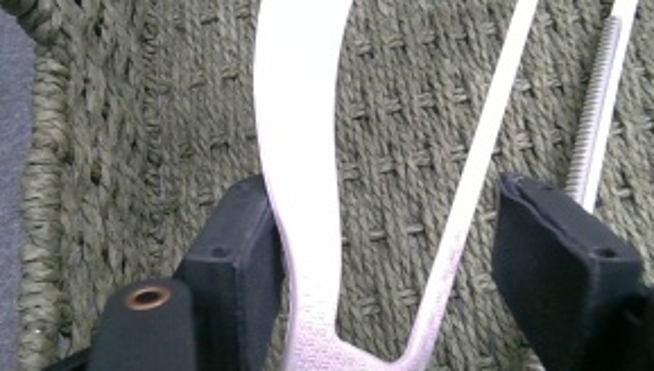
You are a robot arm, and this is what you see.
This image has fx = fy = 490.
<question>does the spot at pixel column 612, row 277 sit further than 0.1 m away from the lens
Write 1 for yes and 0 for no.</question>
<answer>0</answer>
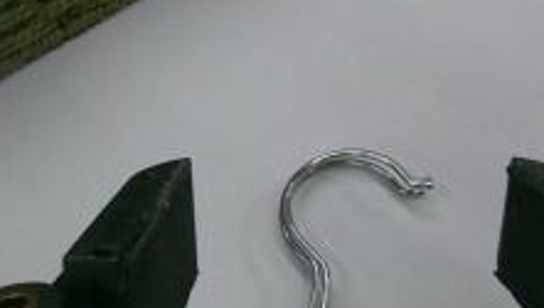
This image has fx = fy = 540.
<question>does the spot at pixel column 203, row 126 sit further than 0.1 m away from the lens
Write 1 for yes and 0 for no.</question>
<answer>1</answer>
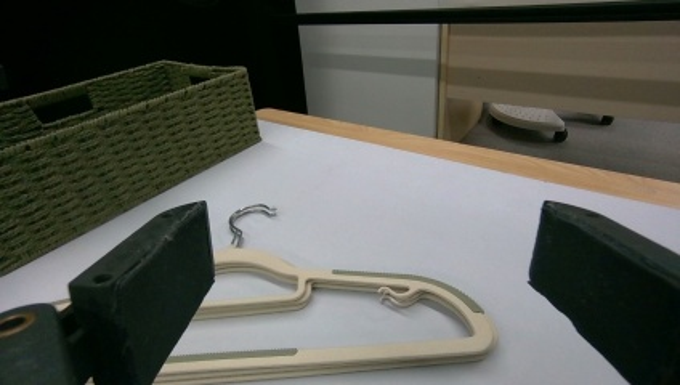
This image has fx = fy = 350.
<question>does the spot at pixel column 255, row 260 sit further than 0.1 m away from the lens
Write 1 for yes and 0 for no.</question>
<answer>1</answer>
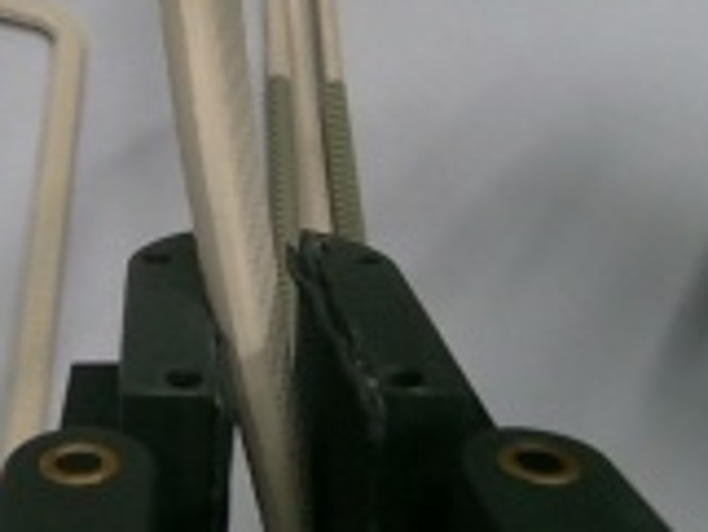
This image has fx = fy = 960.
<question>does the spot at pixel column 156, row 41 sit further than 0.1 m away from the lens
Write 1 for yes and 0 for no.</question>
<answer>1</answer>
